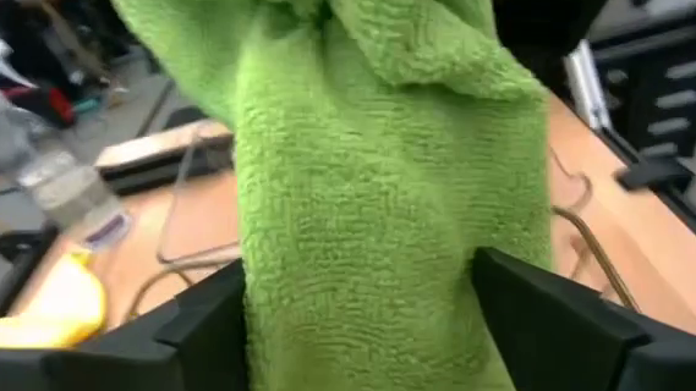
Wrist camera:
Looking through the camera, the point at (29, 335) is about 13.8 inches away.
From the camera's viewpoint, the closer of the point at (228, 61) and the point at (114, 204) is the point at (228, 61).
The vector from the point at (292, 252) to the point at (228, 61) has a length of 2.1 inches.
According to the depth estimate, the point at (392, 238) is 3.6 inches from the camera.
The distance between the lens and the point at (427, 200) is 3.7 inches.
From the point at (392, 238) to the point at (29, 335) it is 16.3 inches.
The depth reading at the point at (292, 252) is 3.4 inches.
